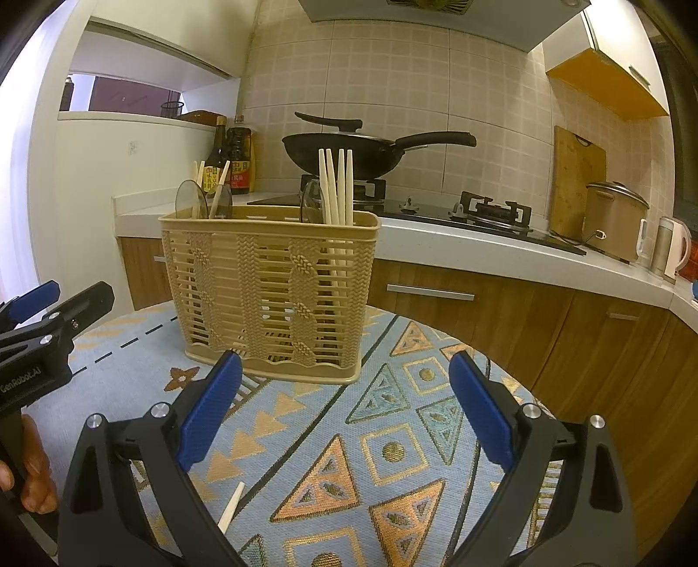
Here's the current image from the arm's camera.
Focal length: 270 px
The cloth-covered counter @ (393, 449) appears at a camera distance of 17.4 cm.
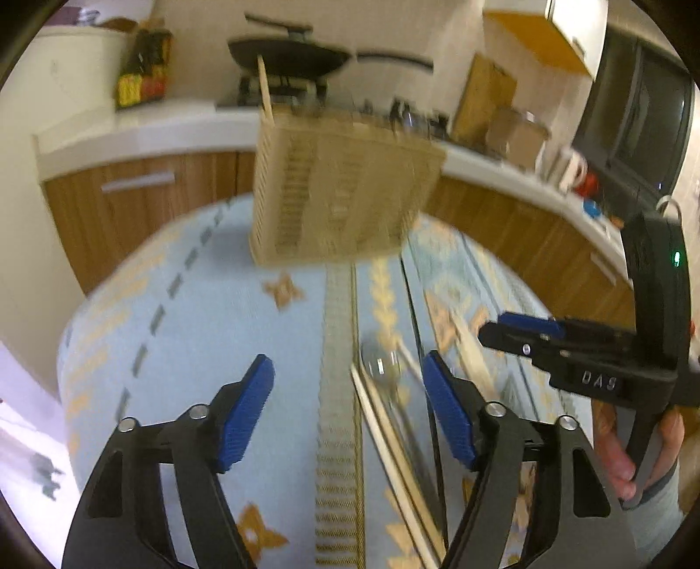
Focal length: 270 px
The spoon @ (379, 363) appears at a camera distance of 21.9 cm.
